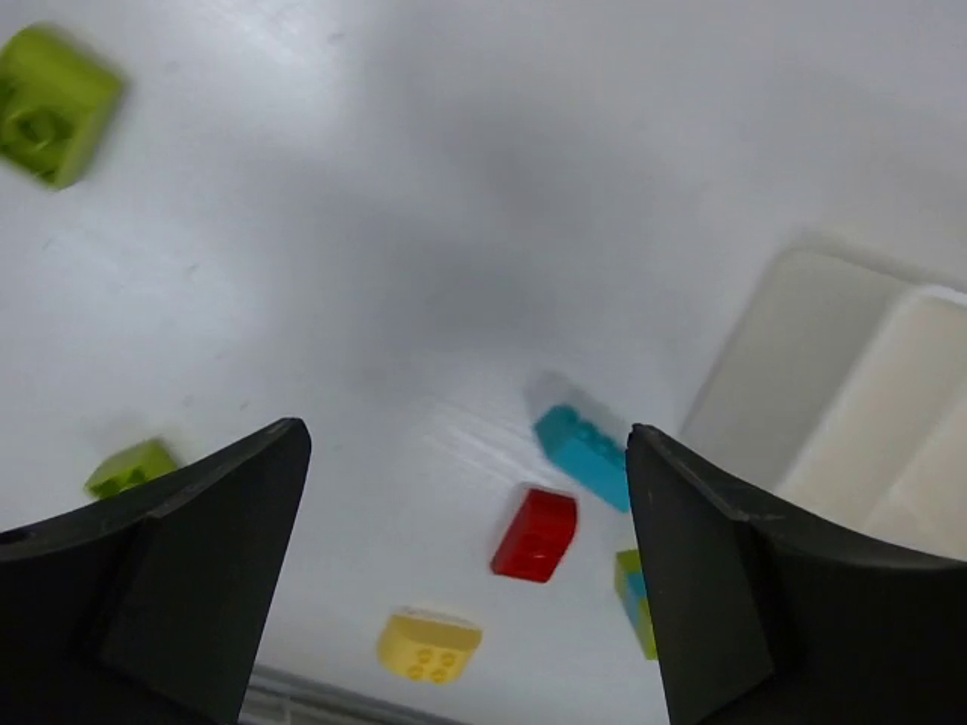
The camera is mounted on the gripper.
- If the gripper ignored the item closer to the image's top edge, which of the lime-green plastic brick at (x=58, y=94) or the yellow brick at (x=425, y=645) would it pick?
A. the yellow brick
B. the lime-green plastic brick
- A. the yellow brick
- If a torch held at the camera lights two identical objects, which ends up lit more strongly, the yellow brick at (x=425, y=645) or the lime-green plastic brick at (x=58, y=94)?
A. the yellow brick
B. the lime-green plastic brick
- B. the lime-green plastic brick
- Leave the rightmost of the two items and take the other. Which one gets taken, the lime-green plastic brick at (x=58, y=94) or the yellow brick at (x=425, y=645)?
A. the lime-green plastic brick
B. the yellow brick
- A. the lime-green plastic brick
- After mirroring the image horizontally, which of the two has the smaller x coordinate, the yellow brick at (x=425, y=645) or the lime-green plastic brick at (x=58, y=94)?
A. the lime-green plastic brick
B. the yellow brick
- B. the yellow brick
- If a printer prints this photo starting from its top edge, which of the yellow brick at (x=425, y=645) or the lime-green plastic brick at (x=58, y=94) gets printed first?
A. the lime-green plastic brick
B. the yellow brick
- A. the lime-green plastic brick
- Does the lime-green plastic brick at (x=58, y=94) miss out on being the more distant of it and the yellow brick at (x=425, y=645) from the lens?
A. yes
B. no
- A. yes
